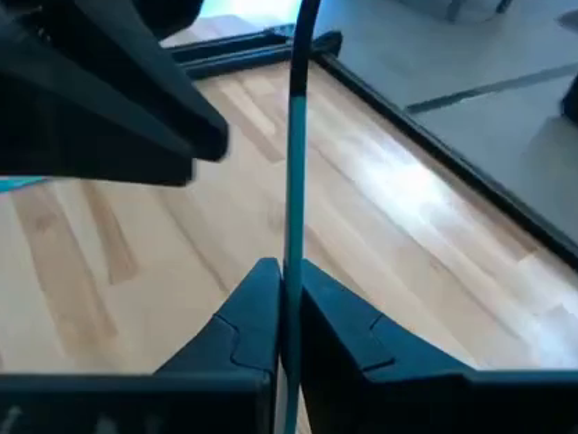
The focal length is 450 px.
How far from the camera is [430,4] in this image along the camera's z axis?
3.374m

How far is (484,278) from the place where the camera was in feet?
1.597

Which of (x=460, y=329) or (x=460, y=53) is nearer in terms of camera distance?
(x=460, y=329)

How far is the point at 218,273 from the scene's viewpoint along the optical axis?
430 mm

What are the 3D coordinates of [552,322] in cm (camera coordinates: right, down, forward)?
(25.6, 10.3, 46.3)

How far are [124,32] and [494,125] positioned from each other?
2.552m

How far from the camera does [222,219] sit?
0.476m

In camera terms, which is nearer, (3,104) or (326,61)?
(3,104)

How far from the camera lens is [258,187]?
51.9cm

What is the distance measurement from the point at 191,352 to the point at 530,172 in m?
2.362

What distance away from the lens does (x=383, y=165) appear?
586 millimetres

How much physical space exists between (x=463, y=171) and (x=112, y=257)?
43.5cm

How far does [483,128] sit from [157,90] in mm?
2489

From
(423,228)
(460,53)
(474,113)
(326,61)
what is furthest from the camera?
(460,53)

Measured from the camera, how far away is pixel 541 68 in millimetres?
2933

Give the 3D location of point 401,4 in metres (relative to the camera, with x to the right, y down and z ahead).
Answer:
(0.823, -1.567, 3.357)

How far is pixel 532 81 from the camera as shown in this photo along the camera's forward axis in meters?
2.798

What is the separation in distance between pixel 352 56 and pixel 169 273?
2.531 meters

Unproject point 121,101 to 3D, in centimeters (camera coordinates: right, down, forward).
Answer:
(-3.8, -2.6, 9.8)

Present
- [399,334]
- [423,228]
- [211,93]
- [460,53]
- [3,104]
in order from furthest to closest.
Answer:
[460,53] → [211,93] → [423,228] → [3,104] → [399,334]

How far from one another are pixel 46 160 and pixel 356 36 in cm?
303.6

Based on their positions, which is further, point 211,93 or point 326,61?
point 326,61

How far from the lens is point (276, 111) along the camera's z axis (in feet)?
2.069
